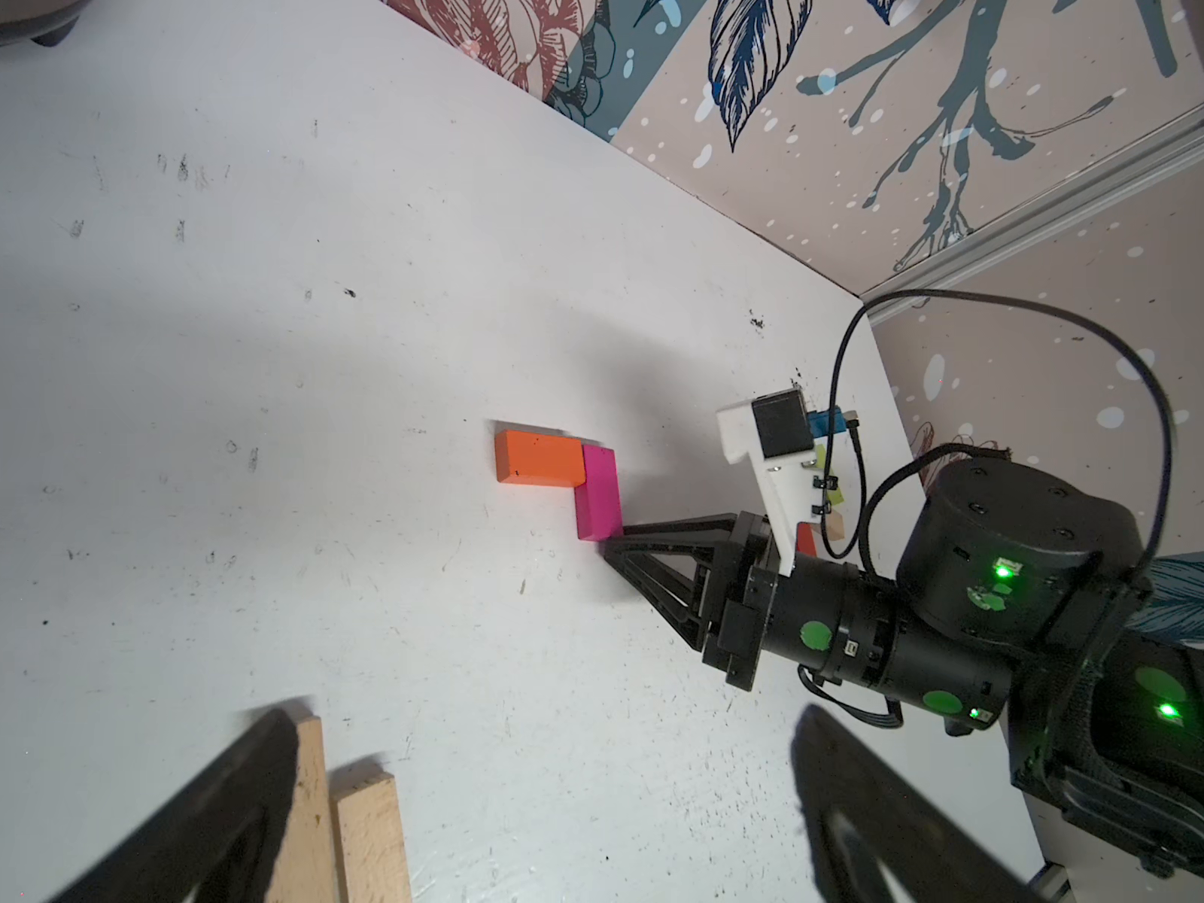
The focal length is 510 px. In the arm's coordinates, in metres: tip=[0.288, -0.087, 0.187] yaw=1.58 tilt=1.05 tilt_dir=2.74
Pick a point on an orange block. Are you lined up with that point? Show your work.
Orange block: pixel (537, 459)
Where the gripper would land if lowered vertically: (316, 716)
Gap right in the picture ≈ 0.103 m
Gap up in the picture ≈ 0.135 m
Picture right, in the arm's axes = (cos(yaw), sin(yaw)) = (cos(1.58), sin(1.58)) = (-0.009, 1.000)
Picture up, in the arm's axes = (-sin(yaw), cos(yaw)) = (-1.000, -0.009)
Move = gap right × picture right + gap up × picture up = 0.103 × (-0.009, 1.000) + 0.135 × (-1.000, -0.009) = (-0.136, 0.102) m
Target = tip + move = (0.288, -0.087) + (-0.136, 0.102) = (0.152, 0.015) m
Distance to move = √((-0.136)² + 0.102²) = 0.170 m
Lined up (within 0.02 m)? 0.170 ≥ 0.02, so no
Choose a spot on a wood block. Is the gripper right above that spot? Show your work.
Wood block: pixel (372, 832)
Where the gripper would land if lowered vertically: (316, 716)
Gap right in the picture ≈ 0.027 m
Gap up in the picture ≈ -0.040 m
Picture right, in the arm's axes = (cos(yaw), sin(yaw)) = (cos(1.58), sin(1.58)) = (-0.009, 1.000)
Picture up, in the arm's axes = (-sin(yaw), cos(yaw)) = (-1.000, -0.009)
Move = gap right × picture right + gap up × picture up = 0.027 × (-0.009, 1.000) + (-0.040) × (-1.000, -0.009) = (0.040, 0.027) m
Target = tip + move = (0.288, -0.087) + (0.040, 0.027) = (0.328, -0.060) m
Distance to move = √(0.040² + 0.027²) = 0.048 m
Lined up (within 0.02 m)? 0.048 ≥ 0.02, so no
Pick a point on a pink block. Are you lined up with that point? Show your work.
Pink block: pixel (597, 494)
Where the gripper would land if lowered vertically: (316, 716)
Gap right in the picture ≈ 0.151 m
Gap up in the picture ≈ 0.124 m
Picture right, in the arm's axes = (cos(yaw), sin(yaw)) = (cos(1.58), sin(1.58)) = (-0.009, 1.000)
Picture up, in the arm's axes = (-sin(yaw), cos(yaw)) = (-1.000, -0.009)
Move = gap right × picture right + gap up × picture up = 0.151 × (-0.009, 1.000) + 0.124 × (-1.000, -0.009) = (-0.125, 0.150) m
Target = tip + move = (0.288, -0.087) + (-0.125, 0.150) = (0.163, 0.063) m
Distance to move = √((-0.125)² + 0.150²) = 0.195 m
Lined up (within 0.02 m)? 0.195 ≥ 0.02, so no
